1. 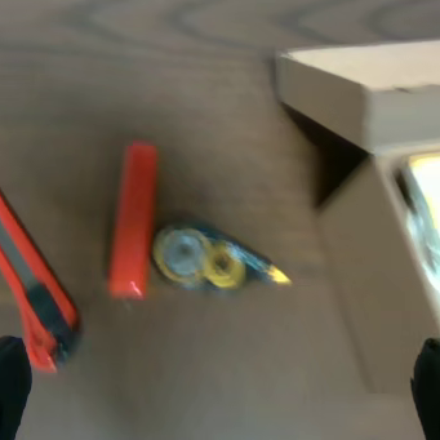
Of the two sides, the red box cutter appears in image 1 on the left.
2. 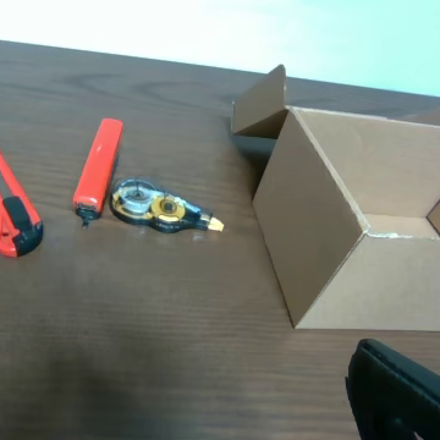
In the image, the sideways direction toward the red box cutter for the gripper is left.
